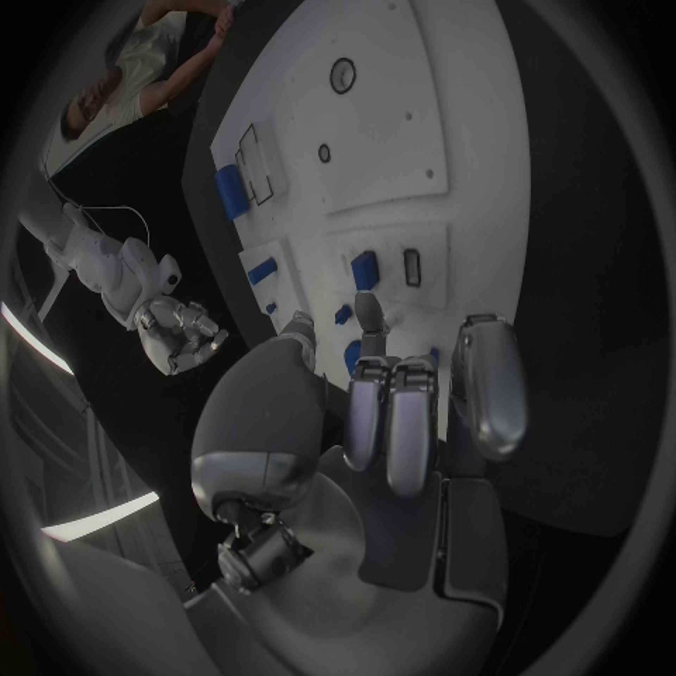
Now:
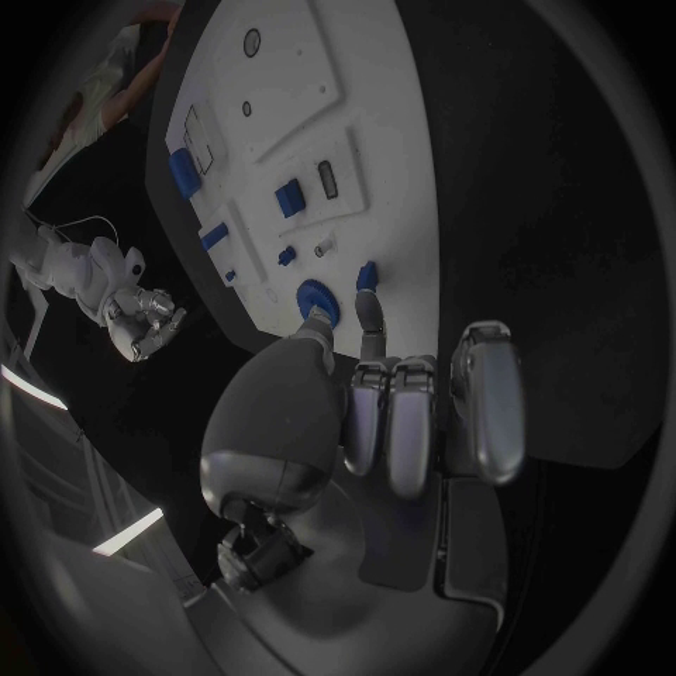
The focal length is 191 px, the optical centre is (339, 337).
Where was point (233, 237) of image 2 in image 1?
[281, 274]
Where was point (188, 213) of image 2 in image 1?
[230, 233]
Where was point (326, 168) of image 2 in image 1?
[413, 256]
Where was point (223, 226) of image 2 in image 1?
[271, 261]
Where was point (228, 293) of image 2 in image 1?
[263, 320]
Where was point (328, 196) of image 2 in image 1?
[408, 282]
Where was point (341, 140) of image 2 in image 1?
[437, 235]
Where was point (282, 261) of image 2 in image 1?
[339, 320]
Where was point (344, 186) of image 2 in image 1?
[429, 281]
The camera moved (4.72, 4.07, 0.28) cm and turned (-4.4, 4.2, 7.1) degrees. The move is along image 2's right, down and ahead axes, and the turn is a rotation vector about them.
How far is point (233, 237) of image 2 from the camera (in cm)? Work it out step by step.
Same point in image 1: (281, 274)
Lens distortion: too large to triangulate
Depth: about 23.1 cm
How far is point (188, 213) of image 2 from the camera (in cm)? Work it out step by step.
Same point in image 1: (230, 233)
Lens distortion: too large to triangulate
Depth: about 29.7 cm
